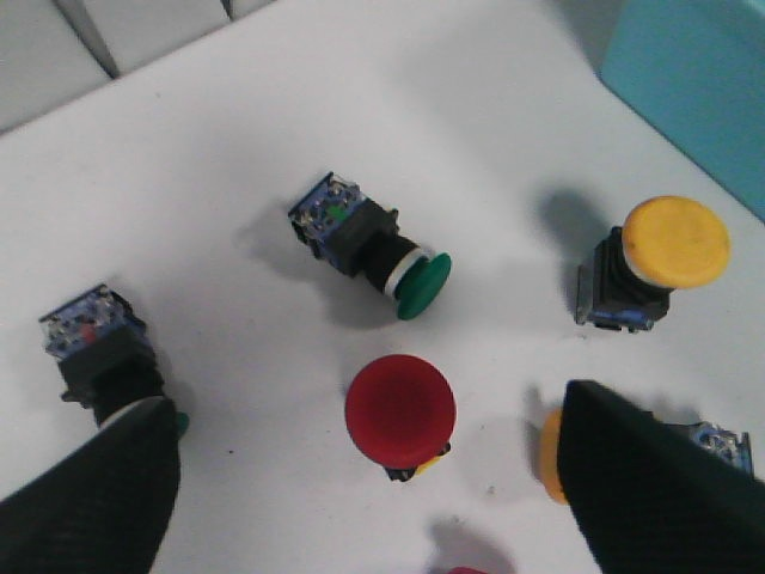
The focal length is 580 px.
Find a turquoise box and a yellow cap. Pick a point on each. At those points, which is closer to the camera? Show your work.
Turquoise box: at (684, 60), depth: about 28.4 cm
Yellow cap: at (675, 239), depth: about 22.7 cm
Depths: 22.7 < 28.4
Closer: yellow cap
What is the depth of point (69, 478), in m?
0.07
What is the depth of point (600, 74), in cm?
34.2
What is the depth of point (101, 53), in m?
0.34
